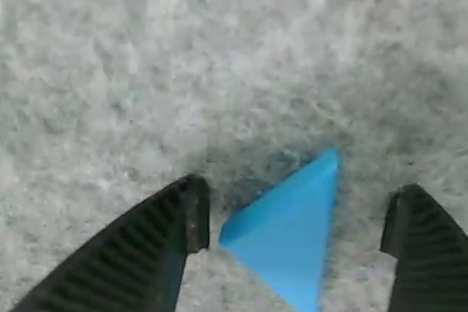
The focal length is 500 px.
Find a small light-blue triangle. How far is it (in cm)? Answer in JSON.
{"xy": [289, 237], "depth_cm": 12.5}
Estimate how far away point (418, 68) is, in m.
0.108
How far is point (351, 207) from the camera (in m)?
0.126
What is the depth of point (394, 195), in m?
0.122
